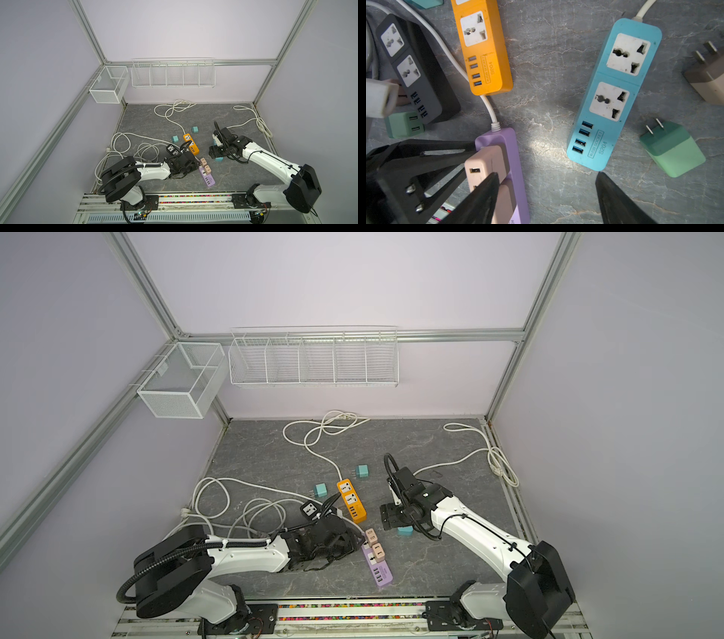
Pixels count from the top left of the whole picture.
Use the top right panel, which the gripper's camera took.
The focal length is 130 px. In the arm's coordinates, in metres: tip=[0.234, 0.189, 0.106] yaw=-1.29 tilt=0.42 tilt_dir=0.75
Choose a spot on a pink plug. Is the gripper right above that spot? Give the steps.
Pink plug: pixel (484, 163)
Where the gripper would land: (557, 138)
Error right in the picture ≈ -0.068 m
Error up in the picture ≈ -0.006 m
Picture right, in the arm's axes = (cos(yaw), sin(yaw)) = (cos(-1.29), sin(-1.29)) = (0.277, -0.961)
Picture up, in the arm's axes = (-sin(yaw), cos(yaw)) = (0.961, 0.277)
Move = error right * picture right + error up * picture up = -0.068 * (0.277, -0.961) + (-0.006) * (0.961, 0.277) = (-0.025, 0.064) m
Target = tip + move = (0.234, 0.189) + (-0.025, 0.064) = (0.209, 0.253) m
Distance to move = sqrt((-0.025)^2 + 0.064^2) = 0.069 m
Lined up (within 0.02 m)? 0.069 >= 0.02, so no
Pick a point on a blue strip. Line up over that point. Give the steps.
Blue strip: pixel (615, 93)
Where the gripper would land: (557, 138)
Error right in the picture ≈ 0.067 m
Error up in the picture ≈ 0.062 m
Picture right, in the arm's axes = (cos(yaw), sin(yaw)) = (cos(-1.29), sin(-1.29)) = (0.277, -0.961)
Picture up, in the arm's axes = (-sin(yaw), cos(yaw)) = (0.961, 0.277)
Move = error right * picture right + error up * picture up = 0.067 * (0.277, -0.961) + 0.062 * (0.961, 0.277) = (0.078, -0.047) m
Target = tip + move = (0.234, 0.189) + (0.078, -0.047) = (0.312, 0.142) m
Distance to move = sqrt(0.078^2 + (-0.047)^2) = 0.091 m
Lined up before moving (within 0.02 m)? 0.091 >= 0.02, so no
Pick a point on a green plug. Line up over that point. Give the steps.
Green plug: pixel (673, 149)
Where the gripper would land: (557, 138)
Error right in the picture ≈ 0.130 m
Error up in the picture ≈ 0.004 m
Picture right, in the arm's axes = (cos(yaw), sin(yaw)) = (cos(-1.29), sin(-1.29)) = (0.277, -0.961)
Picture up, in the arm's axes = (-sin(yaw), cos(yaw)) = (0.961, 0.277)
Move = error right * picture right + error up * picture up = 0.130 * (0.277, -0.961) + 0.004 * (0.961, 0.277) = (0.040, -0.124) m
Target = tip + move = (0.234, 0.189) + (0.040, -0.124) = (0.274, 0.065) m
Distance to move = sqrt(0.040^2 + (-0.124)^2) = 0.130 m
Lined up before moving (within 0.02 m)? 0.130 >= 0.02, so no
